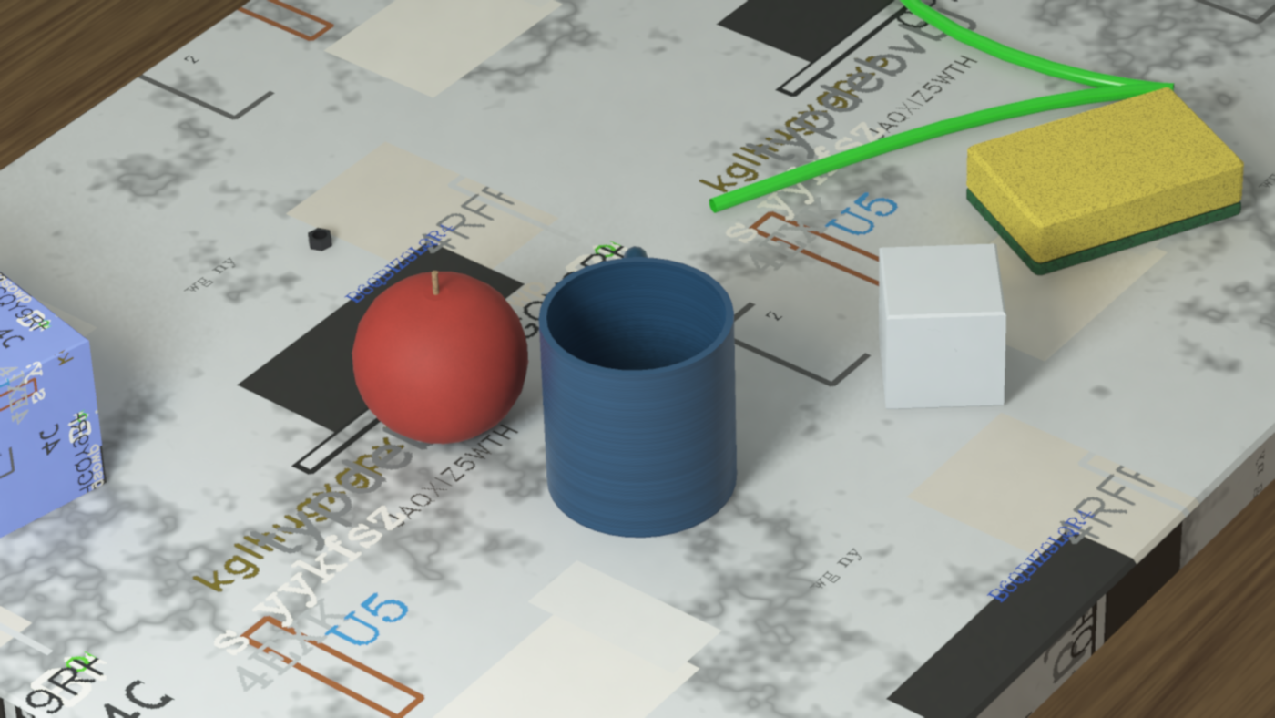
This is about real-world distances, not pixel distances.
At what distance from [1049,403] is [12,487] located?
0.420 metres

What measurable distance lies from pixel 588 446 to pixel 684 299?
77 millimetres

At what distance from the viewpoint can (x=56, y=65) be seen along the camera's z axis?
3.688 m

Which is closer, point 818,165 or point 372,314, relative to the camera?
point 372,314

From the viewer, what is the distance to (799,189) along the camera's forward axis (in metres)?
2.035

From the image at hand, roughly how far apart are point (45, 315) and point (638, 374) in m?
0.241

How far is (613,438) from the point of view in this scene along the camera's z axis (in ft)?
5.980

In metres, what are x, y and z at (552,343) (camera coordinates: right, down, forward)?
(-0.033, -0.006, 1.819)

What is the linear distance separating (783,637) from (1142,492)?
16.7 centimetres

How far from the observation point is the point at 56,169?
206.2 centimetres

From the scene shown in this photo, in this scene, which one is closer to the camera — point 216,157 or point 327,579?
point 327,579

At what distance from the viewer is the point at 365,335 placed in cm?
187.6

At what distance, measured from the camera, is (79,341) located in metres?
1.841

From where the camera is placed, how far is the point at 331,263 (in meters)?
2.001

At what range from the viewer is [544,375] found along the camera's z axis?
1.838 metres

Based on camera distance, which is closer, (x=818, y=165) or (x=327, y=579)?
(x=327, y=579)

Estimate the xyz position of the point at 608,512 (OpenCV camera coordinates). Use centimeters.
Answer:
(-1.1, 6.0, 184.6)
